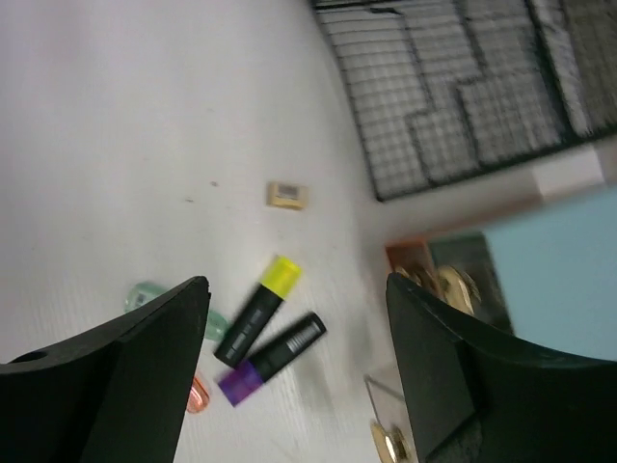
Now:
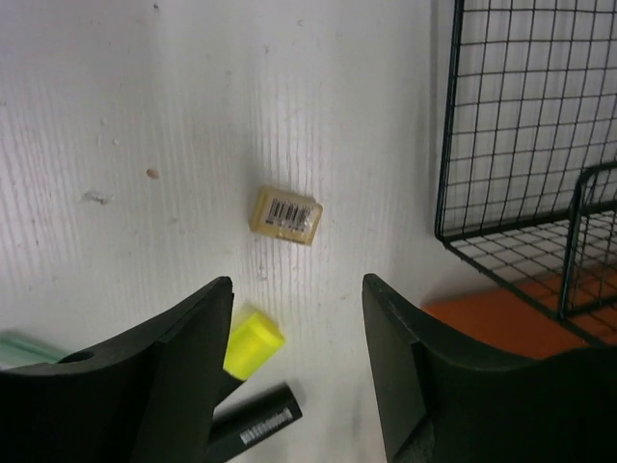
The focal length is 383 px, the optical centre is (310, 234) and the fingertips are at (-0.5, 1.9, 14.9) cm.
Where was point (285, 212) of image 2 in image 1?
[286, 190]
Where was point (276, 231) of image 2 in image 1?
[283, 202]
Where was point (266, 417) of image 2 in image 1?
[302, 330]
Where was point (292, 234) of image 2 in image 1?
[293, 202]
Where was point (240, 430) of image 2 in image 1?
[287, 340]
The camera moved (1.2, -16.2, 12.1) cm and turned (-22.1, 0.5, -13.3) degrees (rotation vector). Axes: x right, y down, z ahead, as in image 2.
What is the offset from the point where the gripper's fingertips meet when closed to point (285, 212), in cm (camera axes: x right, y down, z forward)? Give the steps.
In image 1: (286, 190)
Lens distortion: small
Corrected for the turn = (286, 190) rotated by (22.1, -0.5, 13.3) degrees = (310, 20)
Parallax in y = 20 - 212 = -192 px
Pixels from centre = 20 - 234 = -214 px
Depth = (focal length * move down - pixels from centre * move ahead) / parallax = (383 * (-16.2) - (-214) * 12.1) / (-192) = (-6204.6 - (-2589.4)) / (-192) = -3615.2 / (-192) = 18.8 cm
Right of the camera = (x - centre x) * depth / focal length = (285 - 310) * 18.8 / 383 = -1.2 cm
Down from the camera = (y - centre y) * depth / focal length = (212 - 234) * 18.8 / 383 = -1.1 cm
From the fingertips = (right, down, depth) - fingertips = (-1.2, -1.1, 18.8) - (-0.5, 1.9, 14.9) = (-0.7, -3.0, 3.9) cm
Between the fingers? no
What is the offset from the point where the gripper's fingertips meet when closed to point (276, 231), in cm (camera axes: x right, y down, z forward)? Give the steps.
In image 1: (283, 202)
Lens distortion: small
Corrected for the turn = (283, 202) rotated by (22.1, -0.5, 13.3) degrees = (304, 34)
Parallax in y = 34 - 231 = -197 px
Pixels from centre = 34 - 234 = -200 px
Depth = (focal length * move down - pixels from centre * move ahead) / parallax = (383 * (-16.2) - (-200) * 12.1) / (-197) = (-6204.6 - (-2420)) / (-197) = -3784.6 / (-197) = 19.2 cm
Right of the camera = (x - centre x) * depth / focal length = (276 - 310) * 19.2 / 383 = -1.7 cm
Down from the camera = (y - centre y) * depth / focal length = (231 - 234) * 19.2 / 383 = -0.2 cm
From the fingertips = (right, down, depth) - fingertips = (-1.7, -0.2, 19.2) - (-0.5, 1.9, 14.9) = (-1.2, -2.1, 4.3) cm
Between the fingers? no
